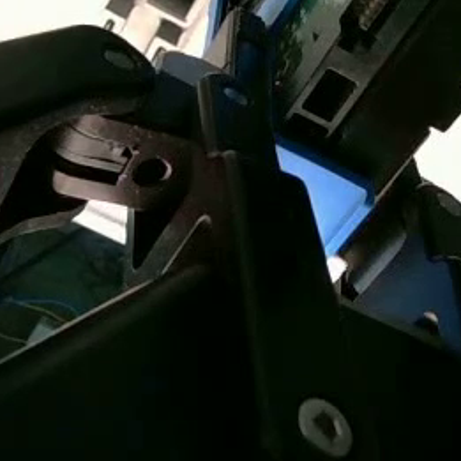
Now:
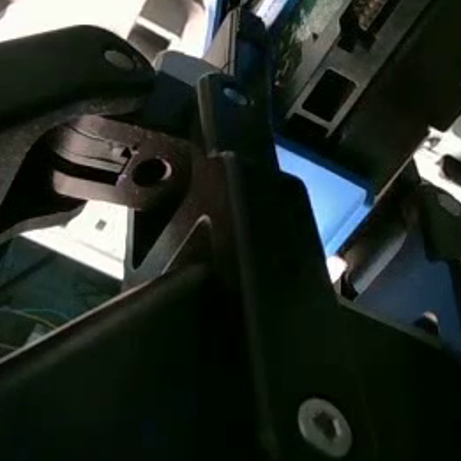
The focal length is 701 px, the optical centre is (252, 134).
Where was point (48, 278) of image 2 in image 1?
[55, 267]
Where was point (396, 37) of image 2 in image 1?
moved
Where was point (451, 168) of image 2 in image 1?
out of view
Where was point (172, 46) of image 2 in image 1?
out of view
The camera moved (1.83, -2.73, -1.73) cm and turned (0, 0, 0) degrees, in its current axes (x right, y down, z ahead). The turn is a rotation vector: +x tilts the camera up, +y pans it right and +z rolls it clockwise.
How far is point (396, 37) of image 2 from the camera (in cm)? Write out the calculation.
Same point in image 1: it moved, so can't triangulate
Estimated depth ≈ 12.2 cm
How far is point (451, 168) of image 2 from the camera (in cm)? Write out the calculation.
Same point in image 1: out of view, so can't triangulate
Estimated depth ≈ 36.5 cm
